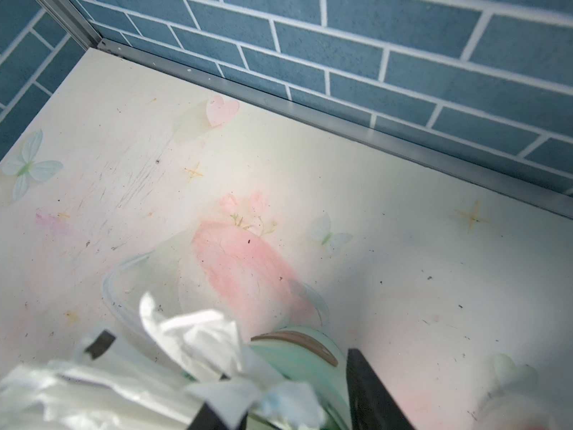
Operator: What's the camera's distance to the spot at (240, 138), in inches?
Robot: around 13.1 inches
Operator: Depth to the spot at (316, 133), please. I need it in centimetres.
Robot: around 31.1 centimetres
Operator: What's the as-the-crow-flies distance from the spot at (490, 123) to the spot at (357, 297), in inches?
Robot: around 8.0 inches
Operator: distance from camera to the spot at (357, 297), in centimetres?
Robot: around 24.3 centimetres
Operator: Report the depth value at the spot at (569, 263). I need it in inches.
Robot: around 8.6 inches
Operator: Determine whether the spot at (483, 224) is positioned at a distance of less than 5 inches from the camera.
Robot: nope
